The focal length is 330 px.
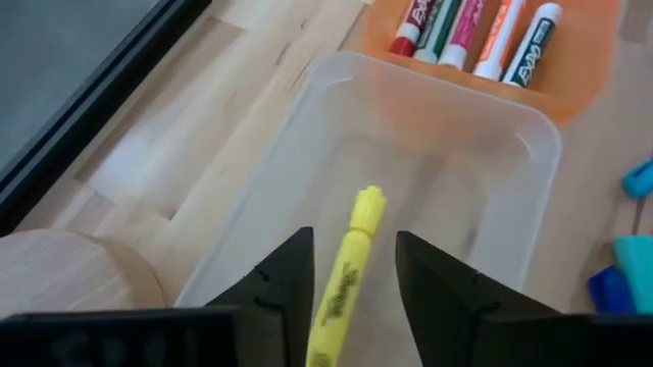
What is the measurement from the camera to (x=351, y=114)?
0.236 metres

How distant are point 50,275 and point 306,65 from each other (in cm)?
21.3

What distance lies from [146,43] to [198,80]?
50mm

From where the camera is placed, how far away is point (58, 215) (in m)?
0.226

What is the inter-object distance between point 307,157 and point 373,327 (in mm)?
116

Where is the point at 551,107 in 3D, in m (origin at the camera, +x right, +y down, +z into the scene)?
(0.114, -0.041, 0.169)

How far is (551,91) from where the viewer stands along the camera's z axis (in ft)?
0.769

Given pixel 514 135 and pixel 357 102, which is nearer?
pixel 514 135

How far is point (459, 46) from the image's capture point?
0.769ft

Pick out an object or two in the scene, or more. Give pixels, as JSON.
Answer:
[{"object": "clear tray", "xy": [429, 184]}, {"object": "yellow marker", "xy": [344, 266]}]

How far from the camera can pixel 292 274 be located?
0.072 m

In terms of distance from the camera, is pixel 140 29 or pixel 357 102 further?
pixel 140 29

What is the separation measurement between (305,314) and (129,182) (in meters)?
0.203

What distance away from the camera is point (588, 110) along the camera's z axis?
0.227m

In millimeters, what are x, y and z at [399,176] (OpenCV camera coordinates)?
(46, -7, 218)

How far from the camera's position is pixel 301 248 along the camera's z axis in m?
0.088

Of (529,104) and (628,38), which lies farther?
(628,38)

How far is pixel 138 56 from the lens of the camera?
0.257 m
